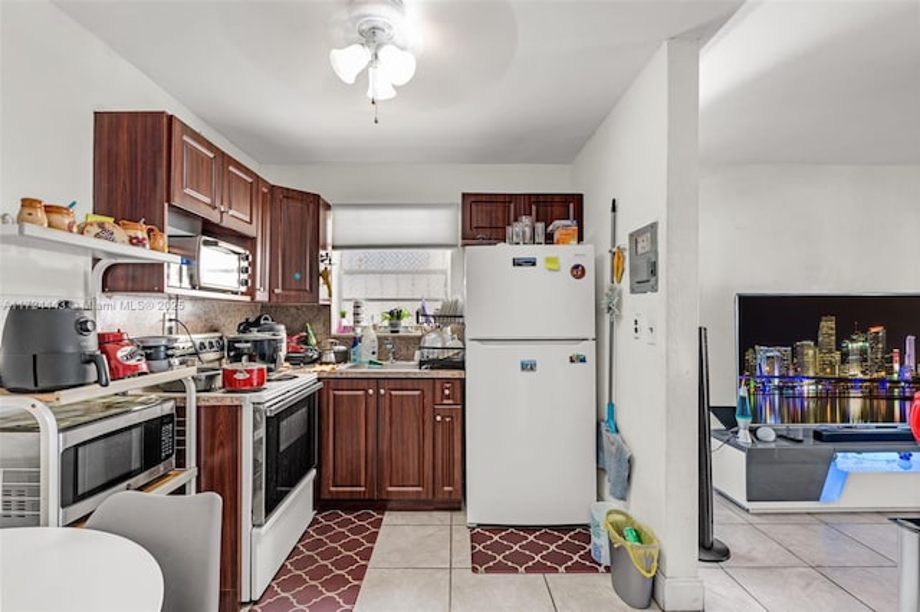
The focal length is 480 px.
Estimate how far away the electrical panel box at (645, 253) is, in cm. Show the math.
Endpoints: (644, 225), (644, 293)
True size ≈ 33.6 cm
Size in the image = 293 − 225 = 68 px
Distance from the camera = focal length × true size / size in the image = 480 × 33.6 / 68 = 237.2 cm
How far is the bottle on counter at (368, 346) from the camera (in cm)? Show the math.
Endpoints: (368, 325), (368, 363)
True size ≈ 28.7 cm
Size in the image = 363 − 325 = 38 px
Distance from the camera = focal length × true size / size in the image = 480 × 28.7 / 38 = 362.5 cm
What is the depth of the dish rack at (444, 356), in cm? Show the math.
Endpoints: (419, 357), (464, 357)
True size ≈ 31.4 cm
Size in the image = 464 − 419 = 45 px
Distance from the camera = focal length × true size / size in the image = 480 × 31.4 / 45 = 334.9 cm
